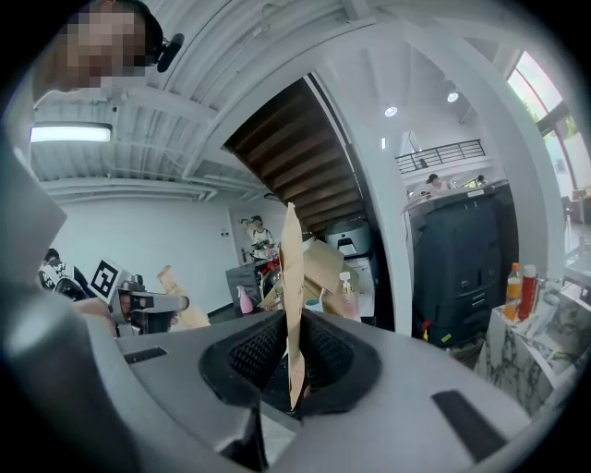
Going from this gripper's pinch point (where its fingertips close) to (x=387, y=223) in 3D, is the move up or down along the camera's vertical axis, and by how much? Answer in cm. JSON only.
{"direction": "up", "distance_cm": 13.6}

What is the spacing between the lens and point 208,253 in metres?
2.436

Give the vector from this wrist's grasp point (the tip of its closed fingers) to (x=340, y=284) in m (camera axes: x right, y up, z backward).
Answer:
(0.250, -0.198, -0.621)

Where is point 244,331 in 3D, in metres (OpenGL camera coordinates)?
(-0.031, -0.055, -0.071)

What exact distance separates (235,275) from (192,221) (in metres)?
1.799

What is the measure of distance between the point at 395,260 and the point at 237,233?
3095 mm

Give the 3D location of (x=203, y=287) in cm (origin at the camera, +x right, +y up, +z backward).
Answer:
(-170.4, -90.9, -221.7)

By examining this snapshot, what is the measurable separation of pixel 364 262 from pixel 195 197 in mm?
2975

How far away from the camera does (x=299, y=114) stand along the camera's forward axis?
51.65 inches

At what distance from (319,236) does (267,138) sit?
210.6 centimetres

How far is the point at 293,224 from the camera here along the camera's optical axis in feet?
0.324

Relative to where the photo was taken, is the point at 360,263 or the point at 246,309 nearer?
the point at 246,309

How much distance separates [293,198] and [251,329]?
98.36 inches

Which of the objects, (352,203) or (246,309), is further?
(352,203)

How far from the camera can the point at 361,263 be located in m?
1.172

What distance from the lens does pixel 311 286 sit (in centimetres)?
69.1

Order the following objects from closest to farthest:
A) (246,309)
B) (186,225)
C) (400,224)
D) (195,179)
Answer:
1. (400,224)
2. (246,309)
3. (195,179)
4. (186,225)

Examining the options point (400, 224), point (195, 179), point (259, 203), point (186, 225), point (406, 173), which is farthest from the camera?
point (406, 173)

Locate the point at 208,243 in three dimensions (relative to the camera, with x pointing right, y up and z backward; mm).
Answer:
(-1728, -97, -2478)

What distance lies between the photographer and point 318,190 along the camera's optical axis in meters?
2.310

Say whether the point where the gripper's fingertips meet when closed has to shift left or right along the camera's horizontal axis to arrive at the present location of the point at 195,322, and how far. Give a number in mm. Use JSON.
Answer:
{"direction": "left", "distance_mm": 182}

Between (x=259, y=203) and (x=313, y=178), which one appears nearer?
(x=313, y=178)

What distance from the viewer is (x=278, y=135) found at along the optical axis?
1536 millimetres

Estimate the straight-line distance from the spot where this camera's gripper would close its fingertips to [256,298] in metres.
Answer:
1.213

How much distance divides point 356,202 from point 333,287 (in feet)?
7.133

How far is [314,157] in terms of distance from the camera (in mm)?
1799

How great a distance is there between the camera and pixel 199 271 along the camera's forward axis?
7.339 feet
